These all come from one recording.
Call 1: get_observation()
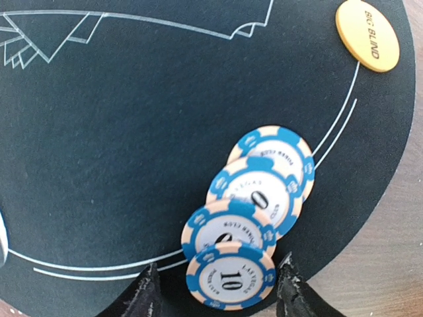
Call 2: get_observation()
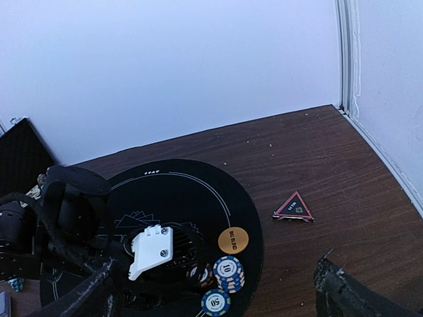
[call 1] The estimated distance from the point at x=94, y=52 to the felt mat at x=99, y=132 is 4.1 cm.
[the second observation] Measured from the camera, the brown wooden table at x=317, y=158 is 42.6 cm away.
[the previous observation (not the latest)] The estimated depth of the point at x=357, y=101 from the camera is 9.8 cm.
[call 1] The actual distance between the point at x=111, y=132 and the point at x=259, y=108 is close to 6.7 cm.
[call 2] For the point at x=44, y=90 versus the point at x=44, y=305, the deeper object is the point at x=44, y=90.
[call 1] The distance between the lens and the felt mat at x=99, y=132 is 9.2 cm.
